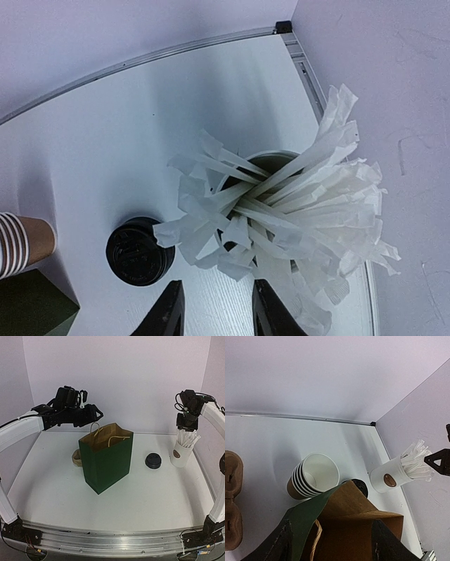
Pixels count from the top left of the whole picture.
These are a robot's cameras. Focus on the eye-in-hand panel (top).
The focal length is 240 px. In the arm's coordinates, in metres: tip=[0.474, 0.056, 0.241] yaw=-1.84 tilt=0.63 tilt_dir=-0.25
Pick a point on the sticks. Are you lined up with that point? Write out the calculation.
Sticks: at (295, 210)
Where the gripper would land, going straight down: (220, 235)
Error right in the image ≈ 0.052 m
Error up in the image ≈ 0.034 m
Image right, in the arm's axes = (cos(yaw), sin(yaw)) = (cos(-1.84), sin(-1.84)) = (-0.266, -0.964)
Image up, in the arm's axes = (-sin(yaw), cos(yaw)) = (0.964, -0.266)
Move = error right × image right + error up × image up = 0.052 × (-0.266, -0.964) + 0.034 × (0.964, -0.266) = (0.019, -0.059) m
New position = tip + move = (0.474, 0.056) + (0.019, -0.059) = (0.493, -0.003) m
Length of the move = √(0.019² + (-0.059)²) = 0.062 m
Lined up (within 0.02 m)? 0.062 ≥ 0.02, so no
